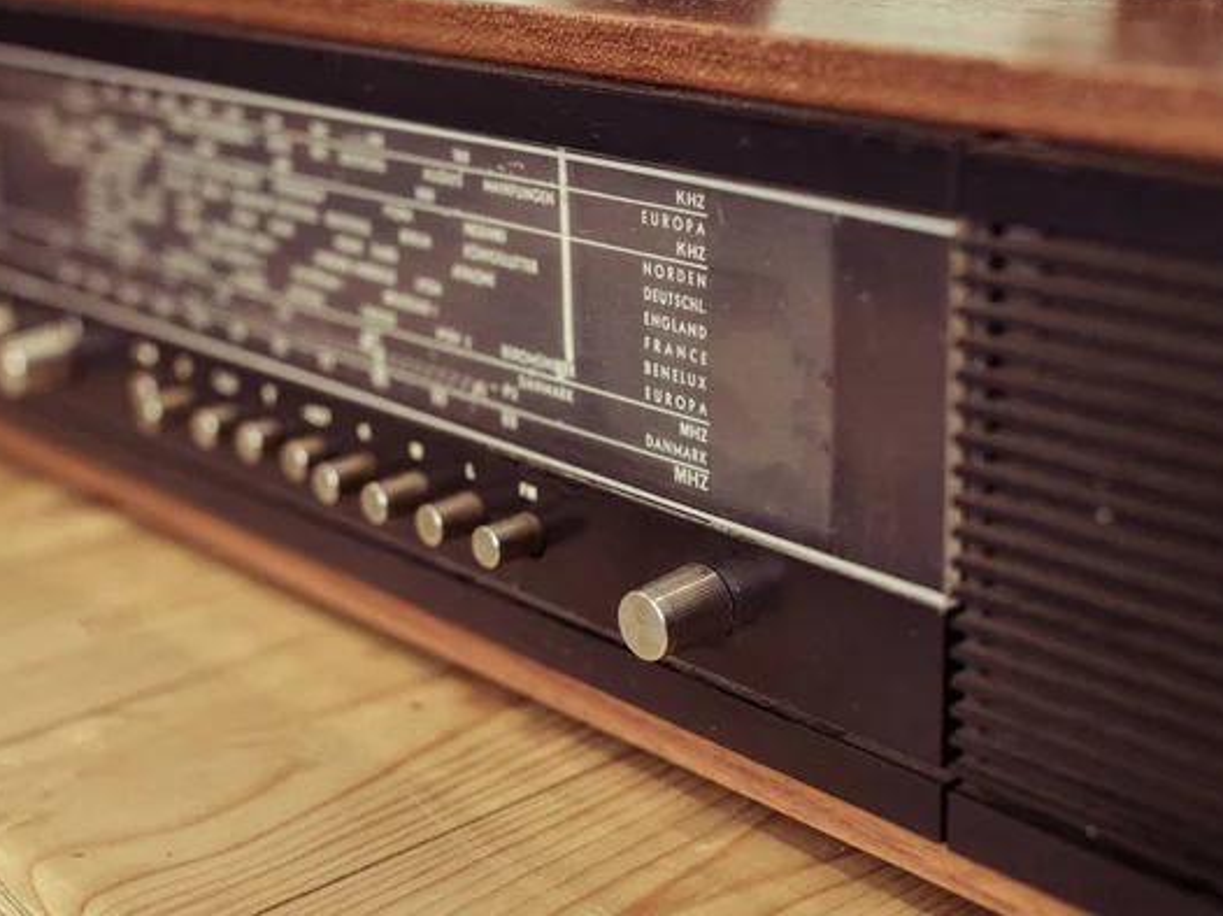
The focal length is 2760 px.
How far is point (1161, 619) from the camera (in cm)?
41.6
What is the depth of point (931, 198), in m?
0.43
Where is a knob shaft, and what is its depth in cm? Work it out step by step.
Pixel: (675, 612)
Edges: (621, 633), (731, 594)
Apparent size = √((731 − 621)² + (633 − 594)²) = 117 px
Physical size ≈ 2.0 cm
Depth = focal length × physical size ÷ apparent size = 2760 × 2.0 ÷ 117 = 47.2 cm
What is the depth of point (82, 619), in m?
0.59
